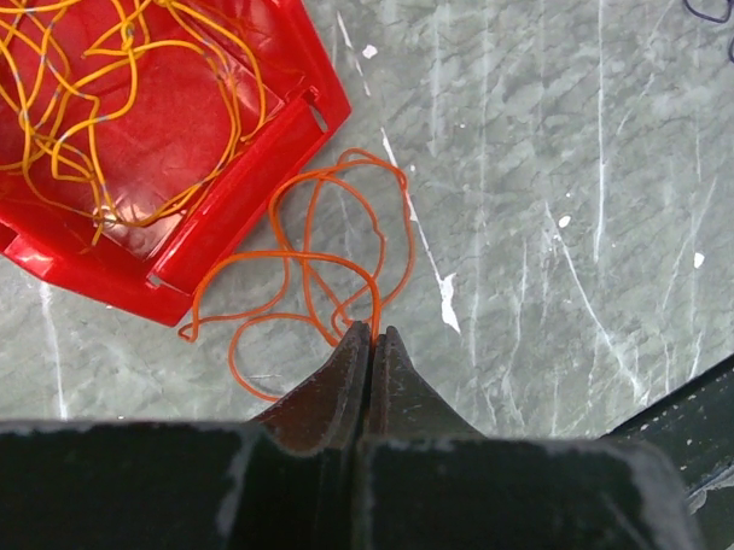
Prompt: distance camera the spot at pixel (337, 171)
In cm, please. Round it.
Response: 26 cm

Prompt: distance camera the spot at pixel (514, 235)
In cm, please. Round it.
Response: 29 cm

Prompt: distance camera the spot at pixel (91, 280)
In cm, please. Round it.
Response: 17 cm

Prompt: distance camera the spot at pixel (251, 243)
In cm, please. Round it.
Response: 25 cm

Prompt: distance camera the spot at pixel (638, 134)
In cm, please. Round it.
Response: 30 cm

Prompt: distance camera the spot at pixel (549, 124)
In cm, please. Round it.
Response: 29 cm

